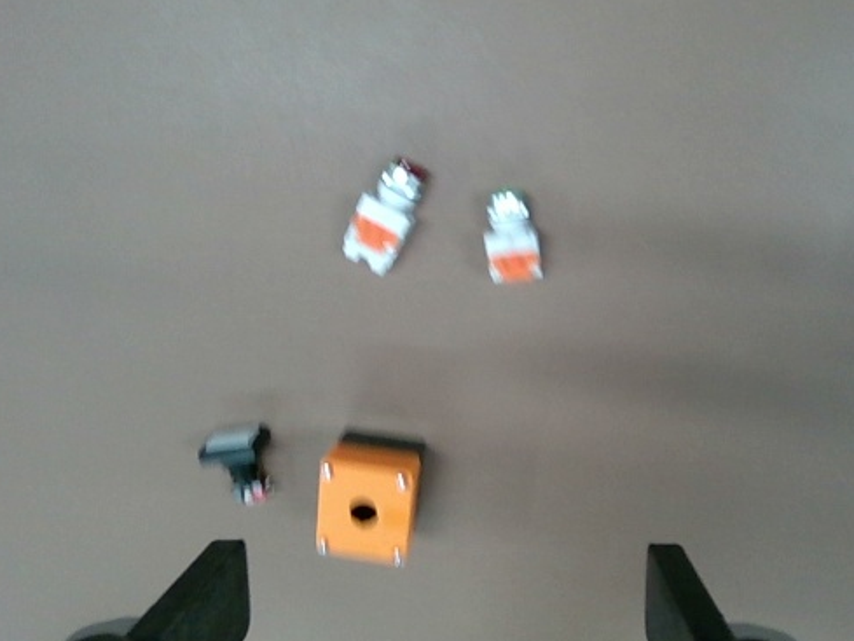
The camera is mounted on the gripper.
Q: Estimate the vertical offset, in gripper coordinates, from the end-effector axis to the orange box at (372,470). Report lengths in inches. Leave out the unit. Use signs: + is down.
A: 3.0
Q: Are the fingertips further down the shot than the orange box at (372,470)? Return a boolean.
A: true
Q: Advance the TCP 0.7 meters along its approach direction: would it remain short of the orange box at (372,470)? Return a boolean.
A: false
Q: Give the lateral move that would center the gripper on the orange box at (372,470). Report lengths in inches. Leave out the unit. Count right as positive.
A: -3.1
